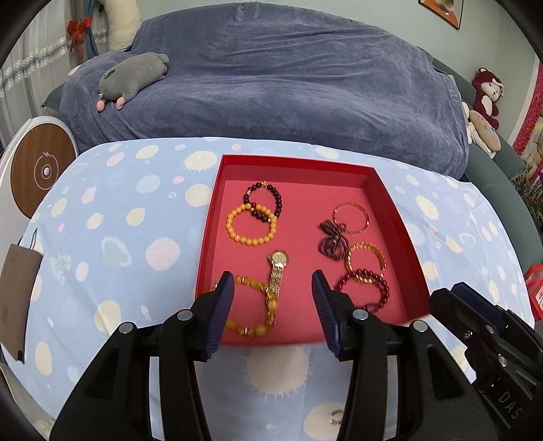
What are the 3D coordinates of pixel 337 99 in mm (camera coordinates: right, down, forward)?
(289, -529, 772)

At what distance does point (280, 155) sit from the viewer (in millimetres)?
383

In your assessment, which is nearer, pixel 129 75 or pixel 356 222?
pixel 356 222

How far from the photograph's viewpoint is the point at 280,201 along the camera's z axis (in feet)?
0.970

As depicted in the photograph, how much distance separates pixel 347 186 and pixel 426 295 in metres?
0.220

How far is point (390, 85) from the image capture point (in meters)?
0.871

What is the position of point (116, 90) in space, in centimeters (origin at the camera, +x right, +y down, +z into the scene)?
(-71.6, -60.1, 61.8)

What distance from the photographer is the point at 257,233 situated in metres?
0.265

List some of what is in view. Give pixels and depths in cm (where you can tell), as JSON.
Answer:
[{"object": "red tray", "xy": [291, 163], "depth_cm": 29.9}, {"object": "blue-grey cover", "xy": [271, 84], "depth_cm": 79.4}, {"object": "yellow bead bracelet", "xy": [251, 223]}, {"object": "amber bracelet", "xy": [253, 305]}, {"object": "brown paper bag", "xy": [17, 298]}, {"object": "dark bead bracelet", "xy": [263, 198]}]

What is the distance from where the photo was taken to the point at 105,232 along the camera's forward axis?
0.237 meters

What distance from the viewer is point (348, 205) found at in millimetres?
311

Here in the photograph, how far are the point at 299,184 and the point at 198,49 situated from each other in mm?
1188

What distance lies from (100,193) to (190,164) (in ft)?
0.603

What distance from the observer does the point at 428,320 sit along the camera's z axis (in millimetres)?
197

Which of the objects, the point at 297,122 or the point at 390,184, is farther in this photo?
the point at 297,122

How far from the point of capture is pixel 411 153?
797 millimetres

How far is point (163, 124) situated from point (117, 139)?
253 millimetres

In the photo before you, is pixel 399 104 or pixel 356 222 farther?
pixel 399 104
